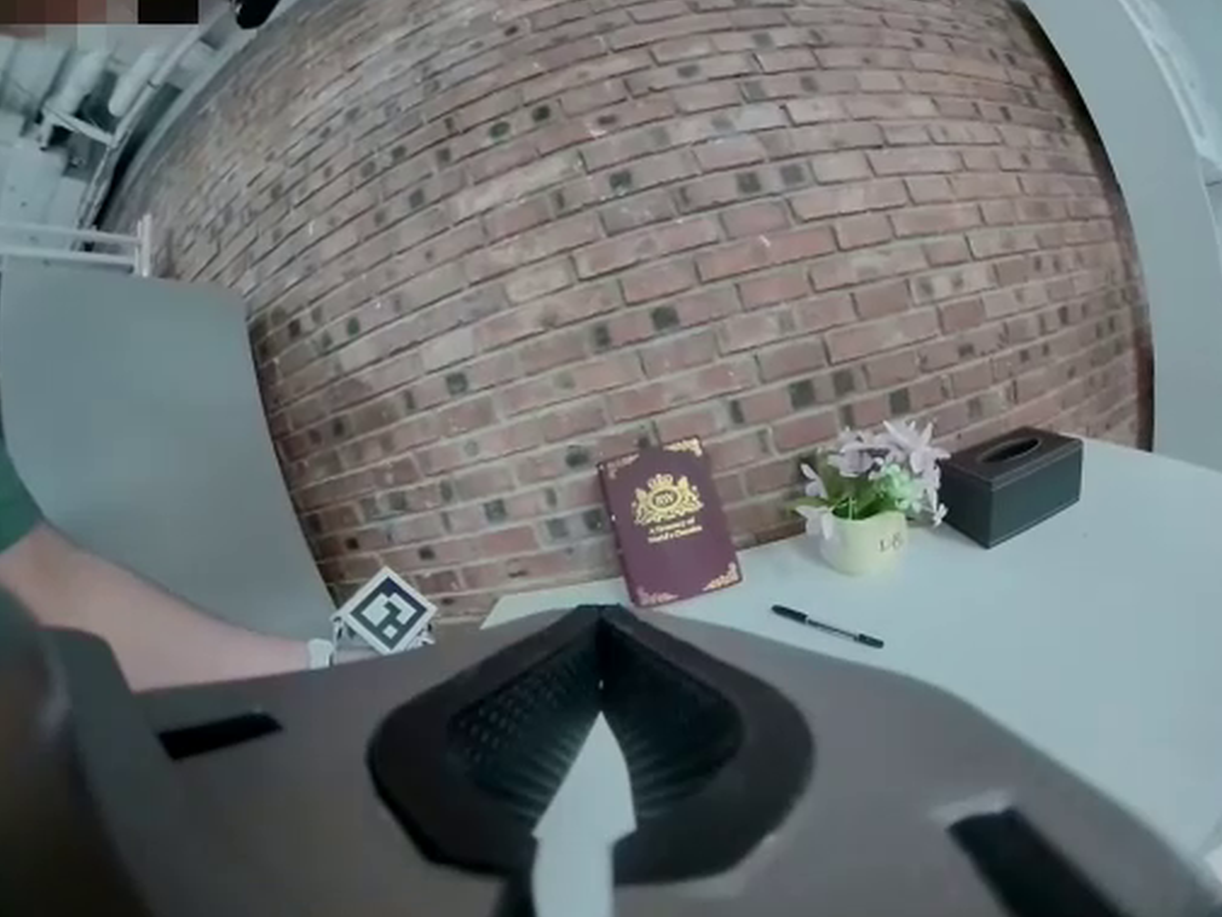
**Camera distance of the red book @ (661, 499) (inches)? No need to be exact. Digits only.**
20

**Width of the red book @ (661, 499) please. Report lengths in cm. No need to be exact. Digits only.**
15

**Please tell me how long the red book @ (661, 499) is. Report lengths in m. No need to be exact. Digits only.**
0.22

